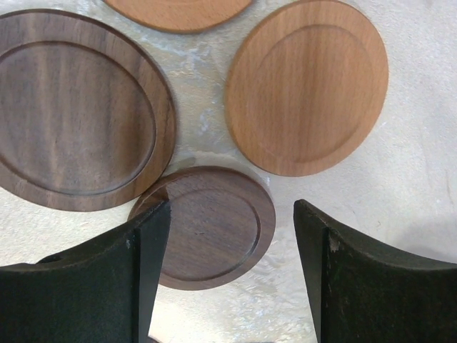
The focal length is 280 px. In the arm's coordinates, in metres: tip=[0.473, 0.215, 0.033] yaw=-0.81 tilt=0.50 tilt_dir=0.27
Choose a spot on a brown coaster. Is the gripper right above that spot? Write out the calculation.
Brown coaster: pixel (88, 128)
Where the gripper would land: (226, 196)
Offset right in the picture: about -0.063 m
Offset up in the picture: about 0.044 m
Picture right, in the arm's axes = (cos(yaw), sin(yaw)) = (cos(-0.81), sin(-0.81)) = (0.689, -0.724)
Picture up, in the arm's axes = (-sin(yaw), cos(yaw)) = (0.724, 0.689)
Move = offset right * picture right + offset up * picture up = -0.063 * (0.689, -0.724) + 0.044 * (0.724, 0.689) = (-0.012, 0.076) m
Goal = tip + move = (0.473, 0.215) + (-0.012, 0.076) = (0.461, 0.291) m
Length of the move = sqrt((-0.012)^2 + 0.076^2) = 0.077 m
Lined up (within 0.02 m)? 0.077 >= 0.02, so no
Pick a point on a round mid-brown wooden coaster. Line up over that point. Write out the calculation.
Round mid-brown wooden coaster: pixel (223, 212)
Where the gripper would land: (226, 196)
Offset right in the picture: about -0.002 m
Offset up in the picture: about -0.011 m
Picture right, in the arm's axes = (cos(yaw), sin(yaw)) = (cos(-0.81), sin(-0.81)) = (0.689, -0.724)
Picture up, in the arm's axes = (-sin(yaw), cos(yaw)) = (0.724, 0.689)
Move = offset right * picture right + offset up * picture up = -0.002 * (0.689, -0.724) + (-0.011) * (0.724, 0.689) = (-0.009, -0.006) m
Goal = tip + move = (0.473, 0.215) + (-0.009, -0.006) = (0.464, 0.209) m
Length of the move = sqrt((-0.009)^2 + (-0.006)^2) = 0.011 m
Already lined up (within 0.02 m)? 0.011 < 0.02, so yes
